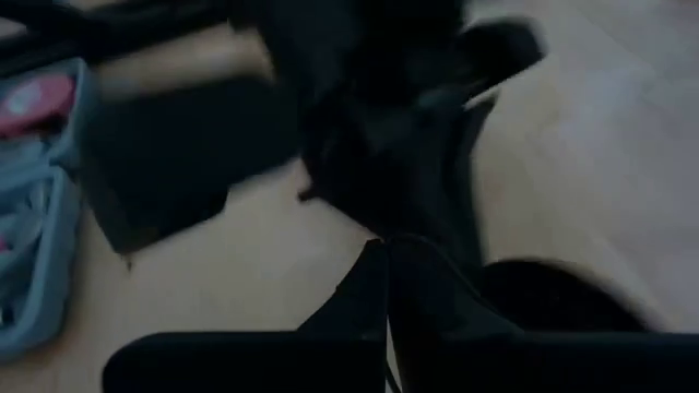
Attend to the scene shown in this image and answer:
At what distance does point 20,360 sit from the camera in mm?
197

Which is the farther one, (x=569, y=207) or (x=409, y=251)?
(x=569, y=207)

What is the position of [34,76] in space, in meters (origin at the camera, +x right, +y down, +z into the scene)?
(-0.272, -0.104, 0.302)

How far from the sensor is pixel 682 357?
0.117ft

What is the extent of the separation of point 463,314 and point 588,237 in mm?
169

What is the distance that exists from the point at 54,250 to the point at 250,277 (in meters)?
0.118

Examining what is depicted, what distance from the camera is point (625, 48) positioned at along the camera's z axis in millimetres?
266

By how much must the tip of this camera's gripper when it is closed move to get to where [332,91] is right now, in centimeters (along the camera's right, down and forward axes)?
(-1.7, -5.3, 0.5)

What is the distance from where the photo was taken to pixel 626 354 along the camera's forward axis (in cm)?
3.5

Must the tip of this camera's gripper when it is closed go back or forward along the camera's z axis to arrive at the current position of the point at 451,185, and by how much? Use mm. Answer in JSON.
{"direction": "forward", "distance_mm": 25}

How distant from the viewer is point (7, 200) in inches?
9.27

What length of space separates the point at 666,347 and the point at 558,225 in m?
0.185

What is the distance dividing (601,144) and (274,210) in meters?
0.212

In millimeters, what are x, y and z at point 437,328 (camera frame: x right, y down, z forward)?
(15, 22, 61)

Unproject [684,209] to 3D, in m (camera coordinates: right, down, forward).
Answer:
(0.182, 0.006, 0.193)

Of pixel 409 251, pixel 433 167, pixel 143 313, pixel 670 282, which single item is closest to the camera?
pixel 409 251

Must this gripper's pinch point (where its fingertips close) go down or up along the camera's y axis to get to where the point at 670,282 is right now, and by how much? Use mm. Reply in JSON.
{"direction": "down", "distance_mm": 23}

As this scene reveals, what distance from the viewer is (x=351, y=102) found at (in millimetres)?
115

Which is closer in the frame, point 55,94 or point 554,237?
point 554,237

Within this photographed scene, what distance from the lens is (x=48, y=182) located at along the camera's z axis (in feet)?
0.774

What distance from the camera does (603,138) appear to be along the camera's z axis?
8.91 inches

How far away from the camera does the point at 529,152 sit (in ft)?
0.749

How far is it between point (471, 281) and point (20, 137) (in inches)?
13.30

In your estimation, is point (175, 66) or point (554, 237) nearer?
point (554, 237)

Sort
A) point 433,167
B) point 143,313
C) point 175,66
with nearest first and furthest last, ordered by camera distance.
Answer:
point 433,167 < point 143,313 < point 175,66

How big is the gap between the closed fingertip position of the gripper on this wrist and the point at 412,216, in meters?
0.025

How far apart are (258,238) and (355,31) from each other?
143 millimetres
